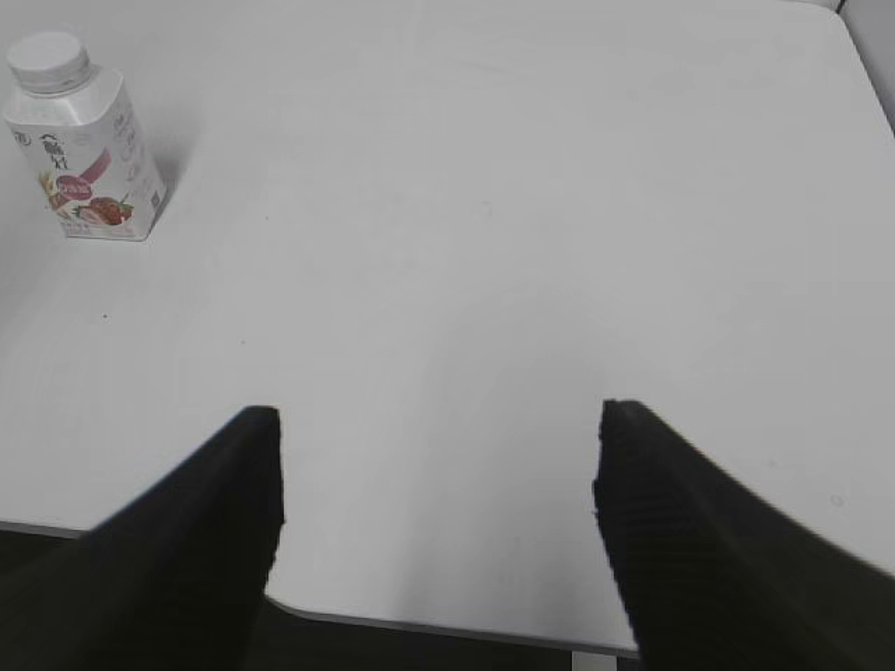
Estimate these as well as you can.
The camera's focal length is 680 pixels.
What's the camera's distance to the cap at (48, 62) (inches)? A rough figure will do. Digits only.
14
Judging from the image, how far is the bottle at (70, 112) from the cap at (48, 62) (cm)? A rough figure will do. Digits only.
3
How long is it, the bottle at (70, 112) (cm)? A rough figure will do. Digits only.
12
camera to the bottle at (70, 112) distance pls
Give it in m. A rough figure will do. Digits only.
0.38
